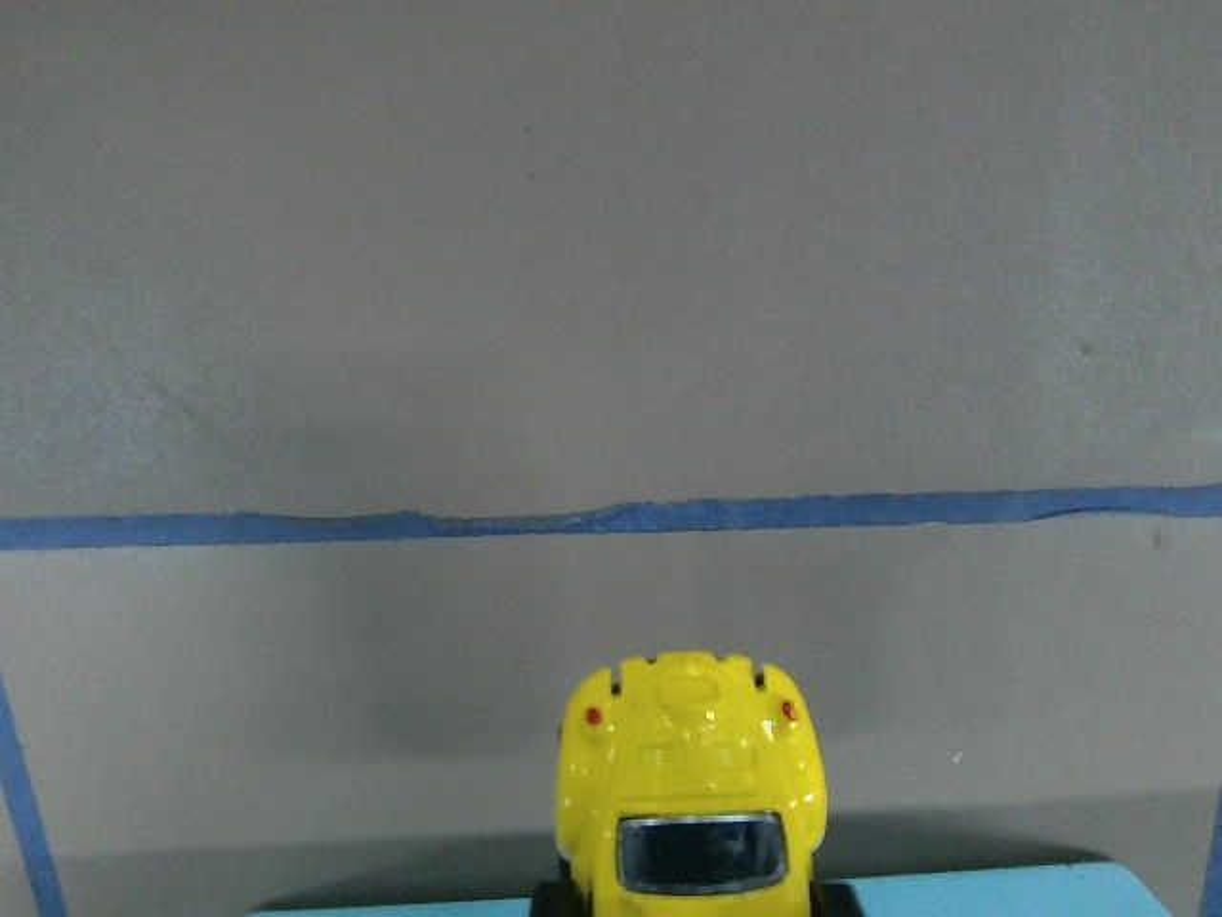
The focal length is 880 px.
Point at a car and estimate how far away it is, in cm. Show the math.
Location: (690, 782)
Edges: (558, 784), (825, 784)
Apparent size = 825 - 558 = 267 px
Real size ≈ 4.5 cm
Depth = focal length * real size / apparent size = 880 * 4.5 / 267 = 14.8 cm
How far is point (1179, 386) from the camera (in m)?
0.248
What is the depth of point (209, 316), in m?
0.246
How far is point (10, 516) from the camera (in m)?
0.264
